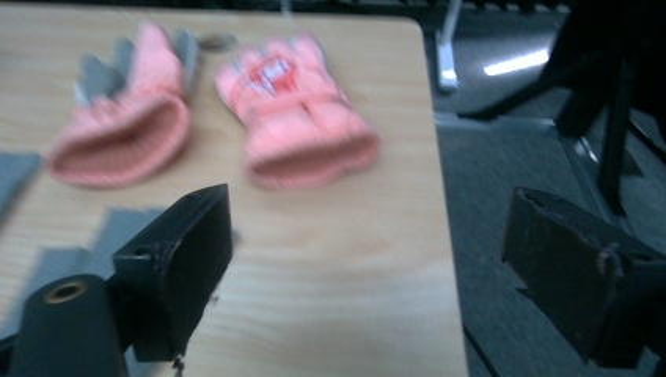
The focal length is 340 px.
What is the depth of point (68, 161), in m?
0.24
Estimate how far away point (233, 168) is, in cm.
27.5
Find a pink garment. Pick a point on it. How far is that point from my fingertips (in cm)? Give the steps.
Where the fingertips would meet: pixel (359, 208), depth ≈ 11.2 cm
Pink garment: pixel (123, 137), depth ≈ 24.8 cm
Ahead = object depth − fingertip depth = 24.8 − 11.2 = 13.6 cm
Right of the fingertips ≈ -16.2 cm
Down from the fingertips ≈ -4.4 cm
Straight-line distance = √(ahead² + right² + down²) = √(13.6² + (-16.2)² + (-4.4)²) = 21.6 cm
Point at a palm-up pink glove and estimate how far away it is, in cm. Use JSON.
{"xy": [313, 142], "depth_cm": 22.8}
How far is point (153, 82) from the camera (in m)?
0.28
